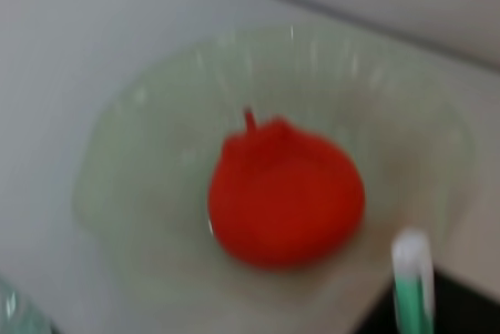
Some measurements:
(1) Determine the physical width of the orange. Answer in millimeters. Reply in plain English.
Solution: Looks like 79 mm.
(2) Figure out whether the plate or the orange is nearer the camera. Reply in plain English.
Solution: It looks like the orange is nearer.
